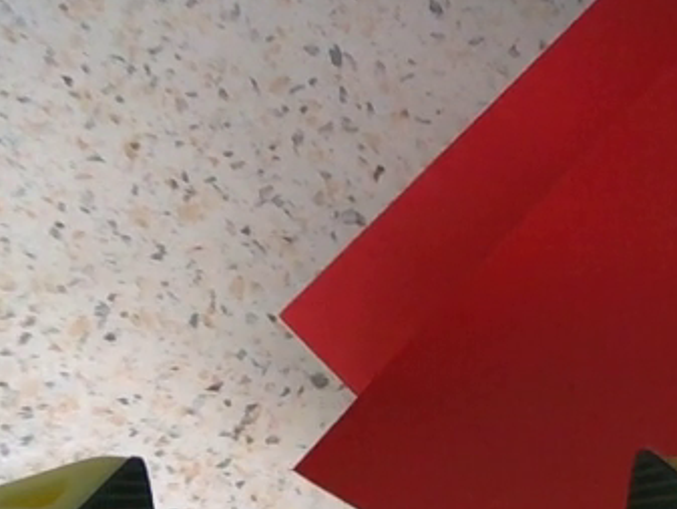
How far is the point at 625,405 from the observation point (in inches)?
4.94

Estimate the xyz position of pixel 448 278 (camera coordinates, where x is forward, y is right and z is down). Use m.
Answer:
(0.177, 0.025, 0.005)

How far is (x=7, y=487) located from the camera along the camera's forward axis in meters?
0.085

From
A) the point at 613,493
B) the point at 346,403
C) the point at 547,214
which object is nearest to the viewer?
the point at 547,214

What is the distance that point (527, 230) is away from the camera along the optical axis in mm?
107

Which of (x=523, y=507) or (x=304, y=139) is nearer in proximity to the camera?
(x=523, y=507)

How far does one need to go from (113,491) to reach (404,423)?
0.142 ft

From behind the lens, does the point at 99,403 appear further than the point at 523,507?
Yes

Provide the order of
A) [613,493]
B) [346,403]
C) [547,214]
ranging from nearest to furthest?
[547,214]
[613,493]
[346,403]

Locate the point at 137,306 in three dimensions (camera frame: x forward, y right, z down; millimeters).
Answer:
(180, -45, 12)

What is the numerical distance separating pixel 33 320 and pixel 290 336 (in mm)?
58

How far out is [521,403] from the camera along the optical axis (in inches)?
4.65

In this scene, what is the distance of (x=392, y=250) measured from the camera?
0.584ft

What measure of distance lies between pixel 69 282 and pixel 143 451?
0.041 m

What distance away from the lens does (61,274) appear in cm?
18.2

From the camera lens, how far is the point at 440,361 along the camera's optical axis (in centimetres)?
11.1

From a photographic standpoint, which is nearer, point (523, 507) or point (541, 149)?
point (523, 507)

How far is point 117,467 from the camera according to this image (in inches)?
3.45

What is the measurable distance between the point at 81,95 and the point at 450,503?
0.413ft

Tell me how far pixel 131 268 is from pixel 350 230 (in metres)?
0.050

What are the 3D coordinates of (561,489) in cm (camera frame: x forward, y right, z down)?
(12.8, 3.6, 3.8)

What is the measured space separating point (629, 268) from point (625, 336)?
0.038ft

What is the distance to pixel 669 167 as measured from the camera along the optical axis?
111mm
